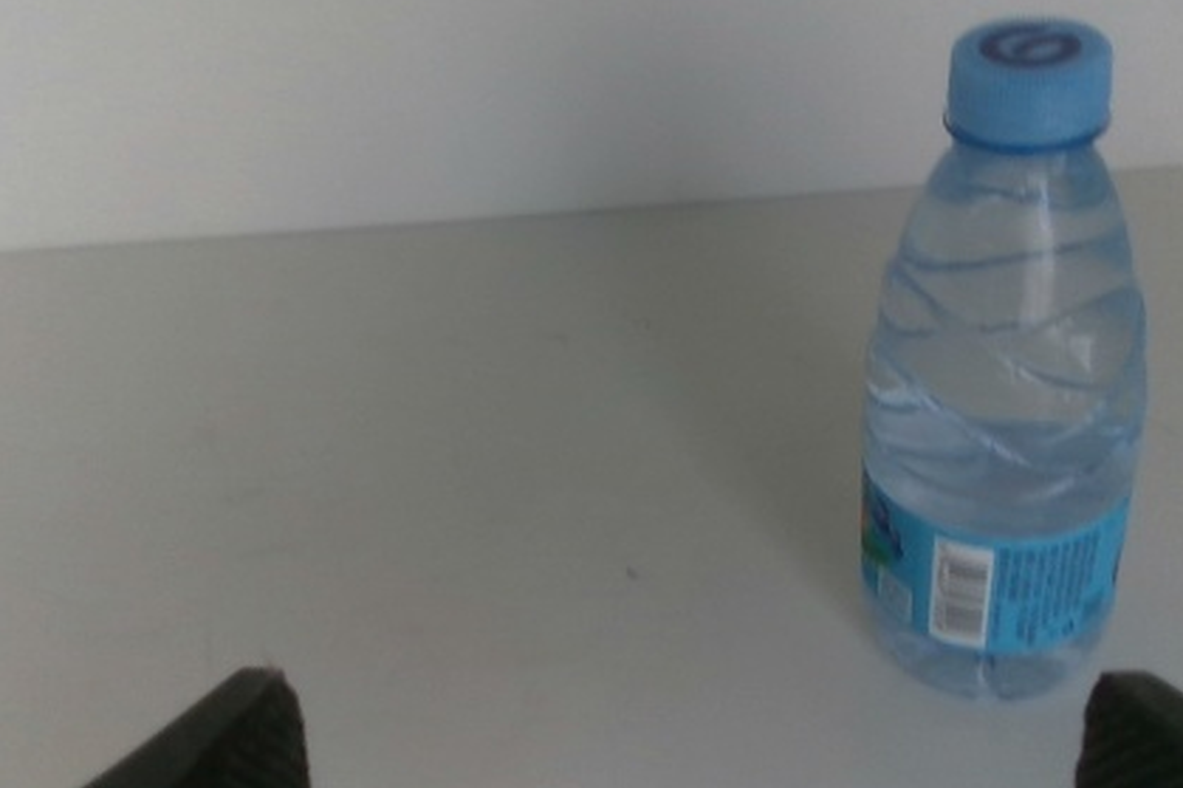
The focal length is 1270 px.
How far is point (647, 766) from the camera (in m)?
0.33
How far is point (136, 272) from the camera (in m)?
0.55
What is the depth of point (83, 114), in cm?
52.8
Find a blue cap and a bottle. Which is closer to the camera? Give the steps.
Blue cap: at (1031, 63), depth ≈ 25.1 cm
Bottle: at (1006, 357), depth ≈ 28.0 cm
Comparison: 25.1 < 28.0
Answer: blue cap
